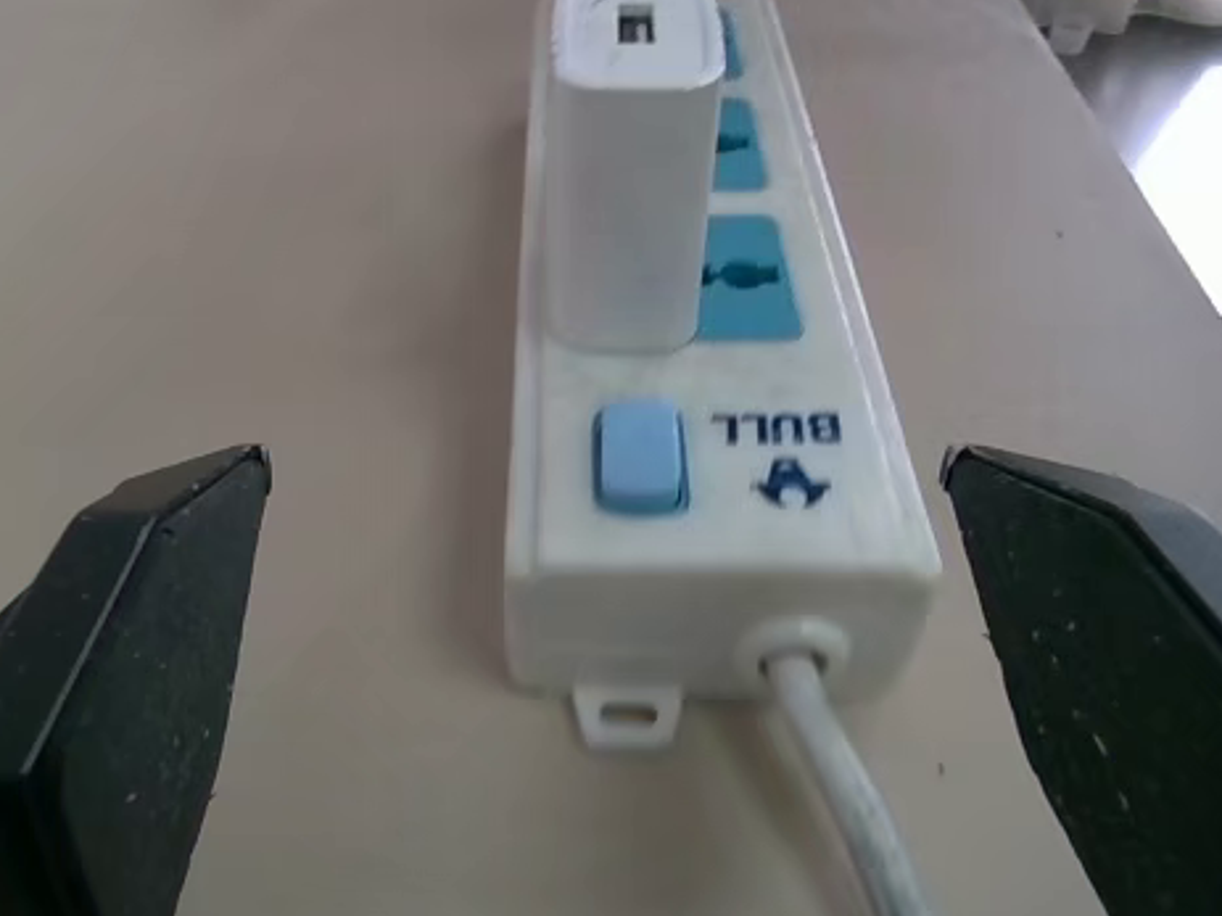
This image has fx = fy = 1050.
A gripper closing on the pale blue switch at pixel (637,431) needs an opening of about 0.012 m.
